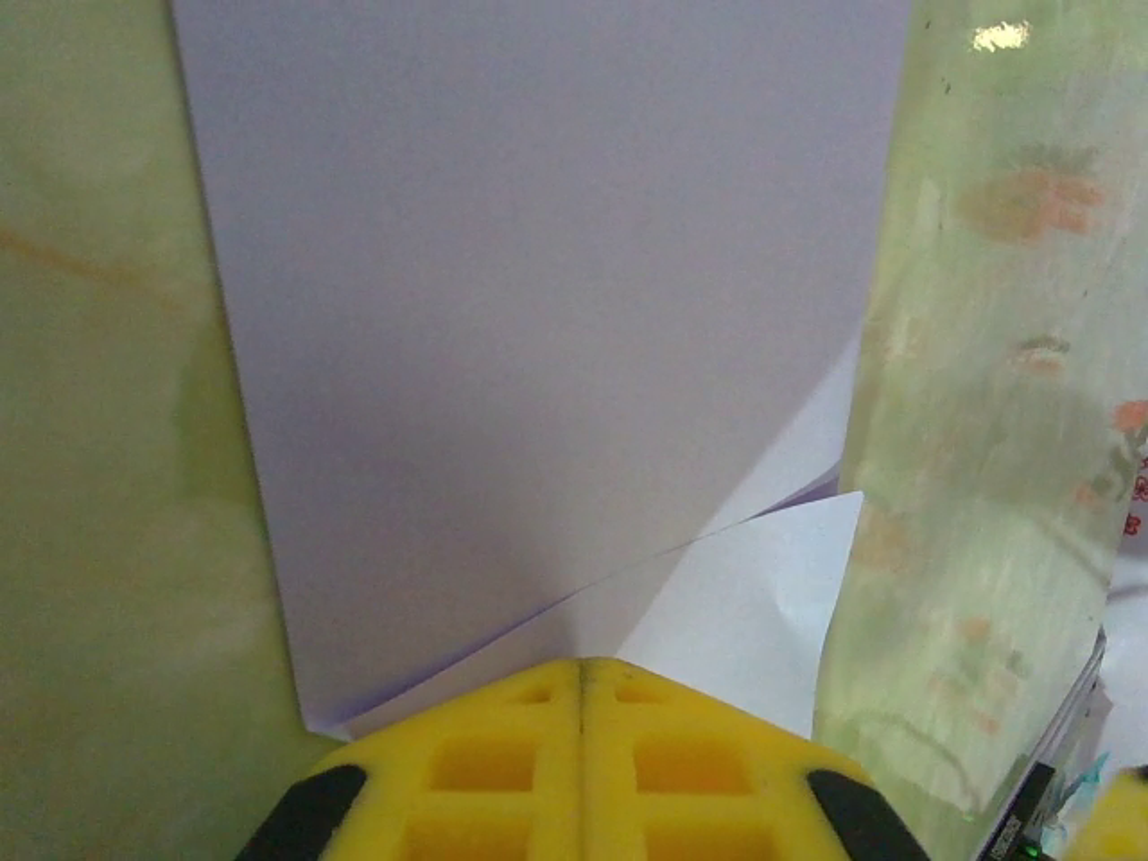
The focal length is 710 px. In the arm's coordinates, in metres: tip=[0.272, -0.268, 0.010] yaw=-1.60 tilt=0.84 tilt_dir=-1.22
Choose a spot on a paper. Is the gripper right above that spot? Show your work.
Paper: pixel (544, 246)
Going straight down, the gripper lands at: (581, 650)
Gap right in the image ≈ -0.009 m
Gap up in the image ≈ 0.053 m
Image right, in the arm's axes = (cos(yaw), sin(yaw)) = (cos(-1.60), sin(-1.60)) = (-0.029, -1.000)
Image up, in the arm's axes = (-sin(yaw), cos(yaw)) = (1.000, -0.029)
Move = gap right × image right + gap up × image up = -0.009 × (-0.029, -1.000) + 0.053 × (1.000, -0.029) = (0.053, 0.007) m
New position = tip + move = (0.272, -0.268) + (0.053, 0.007) = (0.325, -0.261) m
Distance to move = √(0.053² + 0.007²) = 0.053 m
Lined up (within 0.02 m)? 0.053 ≥ 0.02, so no
